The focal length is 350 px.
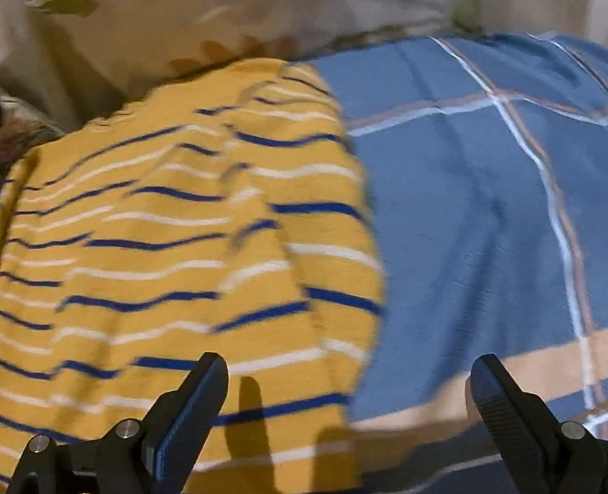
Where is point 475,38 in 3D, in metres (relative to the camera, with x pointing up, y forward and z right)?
(0.249, 0.319, 0.191)

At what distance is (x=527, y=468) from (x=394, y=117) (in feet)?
0.811

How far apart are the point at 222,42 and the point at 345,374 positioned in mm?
321

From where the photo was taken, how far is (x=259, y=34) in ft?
0.980

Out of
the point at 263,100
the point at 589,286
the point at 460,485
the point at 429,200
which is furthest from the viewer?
the point at 263,100

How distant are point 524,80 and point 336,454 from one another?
32.4 centimetres

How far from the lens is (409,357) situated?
0.155m

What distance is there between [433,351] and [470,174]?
11.8 centimetres

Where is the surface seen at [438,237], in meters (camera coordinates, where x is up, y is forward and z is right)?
(0.005, 0.186, 0.075)

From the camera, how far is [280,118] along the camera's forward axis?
0.792 ft

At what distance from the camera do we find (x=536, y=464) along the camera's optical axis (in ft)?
0.179

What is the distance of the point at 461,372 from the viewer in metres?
0.142

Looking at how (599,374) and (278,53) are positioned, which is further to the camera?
(278,53)

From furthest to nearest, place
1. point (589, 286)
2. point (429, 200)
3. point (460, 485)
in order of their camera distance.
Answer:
point (429, 200) > point (589, 286) > point (460, 485)

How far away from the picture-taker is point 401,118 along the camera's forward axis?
0.248 metres

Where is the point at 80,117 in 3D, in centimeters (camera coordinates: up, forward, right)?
(18.5, 40.1, -32.6)

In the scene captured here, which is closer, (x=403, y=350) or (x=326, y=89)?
(x=403, y=350)

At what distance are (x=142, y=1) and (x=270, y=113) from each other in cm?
18.3

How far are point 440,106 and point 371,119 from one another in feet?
0.184

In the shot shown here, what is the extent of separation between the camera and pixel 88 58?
0.972ft

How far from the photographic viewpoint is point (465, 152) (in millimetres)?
213

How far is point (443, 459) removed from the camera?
0.121 metres

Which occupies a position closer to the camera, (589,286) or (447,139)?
(589,286)
